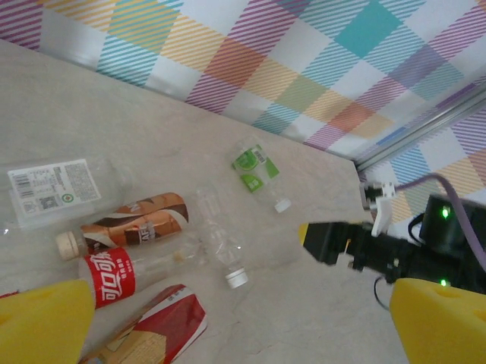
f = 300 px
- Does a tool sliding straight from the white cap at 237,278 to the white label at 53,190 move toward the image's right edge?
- No
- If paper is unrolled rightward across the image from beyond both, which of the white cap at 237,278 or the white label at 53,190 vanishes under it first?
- The white label
